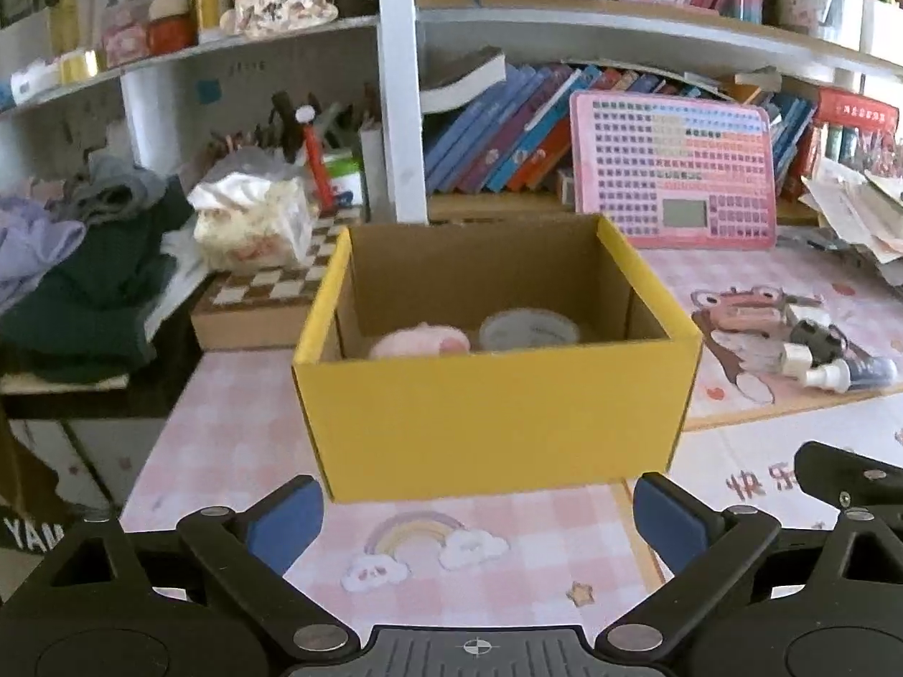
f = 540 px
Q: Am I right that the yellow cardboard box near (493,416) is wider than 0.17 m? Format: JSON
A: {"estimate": true}
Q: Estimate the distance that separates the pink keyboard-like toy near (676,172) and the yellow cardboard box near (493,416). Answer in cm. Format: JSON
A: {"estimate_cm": 52.9}
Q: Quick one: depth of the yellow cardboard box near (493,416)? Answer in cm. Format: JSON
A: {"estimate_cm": 31.5}
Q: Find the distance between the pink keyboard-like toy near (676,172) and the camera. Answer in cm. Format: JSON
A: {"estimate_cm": 67.6}
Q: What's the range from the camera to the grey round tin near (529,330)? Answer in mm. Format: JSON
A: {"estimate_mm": 459}
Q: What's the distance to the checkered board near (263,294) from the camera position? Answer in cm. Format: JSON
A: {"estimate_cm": 49.8}
